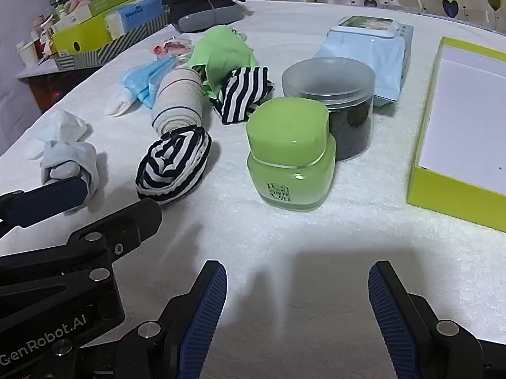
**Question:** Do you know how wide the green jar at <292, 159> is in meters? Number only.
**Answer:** 0.053

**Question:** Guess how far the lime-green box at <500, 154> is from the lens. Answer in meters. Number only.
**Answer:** 0.228

